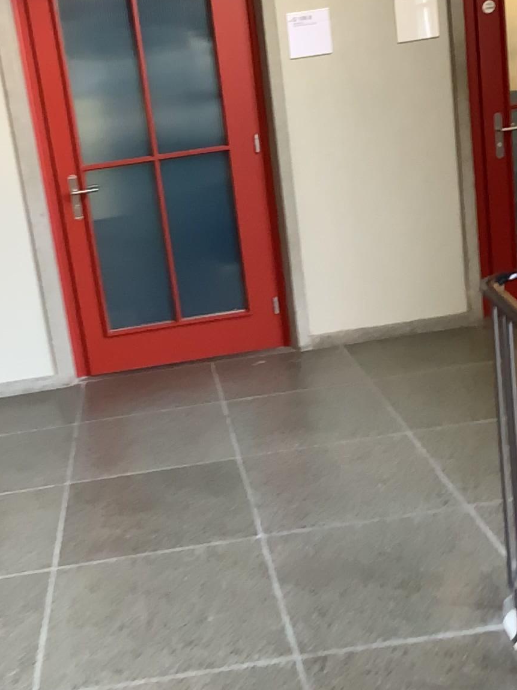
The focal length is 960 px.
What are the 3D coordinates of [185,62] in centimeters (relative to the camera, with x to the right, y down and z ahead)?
(-36, -142, 477)

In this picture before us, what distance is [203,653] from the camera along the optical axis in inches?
103

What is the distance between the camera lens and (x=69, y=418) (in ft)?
14.7

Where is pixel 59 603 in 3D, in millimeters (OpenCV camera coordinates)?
(-603, 784, 2919)

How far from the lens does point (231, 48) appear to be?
15.6ft

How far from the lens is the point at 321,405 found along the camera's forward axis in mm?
4352

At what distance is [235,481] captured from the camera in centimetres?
365

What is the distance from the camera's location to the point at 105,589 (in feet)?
9.74

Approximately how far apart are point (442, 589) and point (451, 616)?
0.13m

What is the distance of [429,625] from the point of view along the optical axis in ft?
8.63

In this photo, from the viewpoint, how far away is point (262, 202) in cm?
489

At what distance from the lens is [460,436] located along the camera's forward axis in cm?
382

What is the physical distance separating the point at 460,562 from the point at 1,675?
1.35 meters

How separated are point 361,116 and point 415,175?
1.38 ft

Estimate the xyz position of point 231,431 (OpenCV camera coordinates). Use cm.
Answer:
(-12, 37, 413)
